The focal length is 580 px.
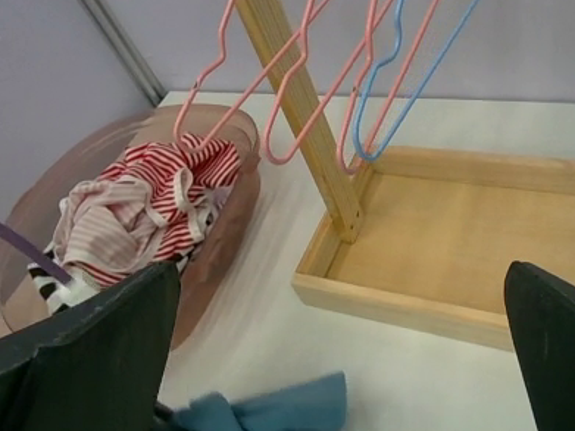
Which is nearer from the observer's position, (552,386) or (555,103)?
(552,386)

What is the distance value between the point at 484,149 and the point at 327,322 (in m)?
0.330

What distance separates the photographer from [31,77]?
97.9 centimetres

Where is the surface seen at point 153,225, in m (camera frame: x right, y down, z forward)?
(-0.173, 0.013, 0.772)

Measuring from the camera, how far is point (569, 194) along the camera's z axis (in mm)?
681

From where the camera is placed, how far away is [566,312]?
0.342 ft

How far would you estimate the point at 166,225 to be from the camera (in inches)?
30.70

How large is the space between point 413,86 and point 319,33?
6.65 inches

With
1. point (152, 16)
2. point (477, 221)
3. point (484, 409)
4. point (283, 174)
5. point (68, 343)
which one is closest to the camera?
point (68, 343)

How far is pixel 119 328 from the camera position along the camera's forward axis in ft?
0.381

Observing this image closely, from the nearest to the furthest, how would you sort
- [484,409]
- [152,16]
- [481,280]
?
[484,409], [481,280], [152,16]

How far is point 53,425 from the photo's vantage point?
9.2cm

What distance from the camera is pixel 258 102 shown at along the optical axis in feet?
3.441

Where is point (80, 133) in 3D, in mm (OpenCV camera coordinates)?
(-372, -149, 1075)

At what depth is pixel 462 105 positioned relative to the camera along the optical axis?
856 millimetres

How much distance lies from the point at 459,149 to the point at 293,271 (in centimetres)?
29.2

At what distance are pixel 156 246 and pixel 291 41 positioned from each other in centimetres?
34.5

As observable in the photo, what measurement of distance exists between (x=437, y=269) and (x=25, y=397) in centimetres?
64.2

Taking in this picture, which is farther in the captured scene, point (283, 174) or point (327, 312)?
point (283, 174)

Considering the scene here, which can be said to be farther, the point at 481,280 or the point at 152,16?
the point at 152,16

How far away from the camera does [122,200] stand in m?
0.763

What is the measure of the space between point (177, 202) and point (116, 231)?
0.084 m

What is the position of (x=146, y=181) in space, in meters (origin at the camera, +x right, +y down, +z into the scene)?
(-0.187, -0.046, 0.794)
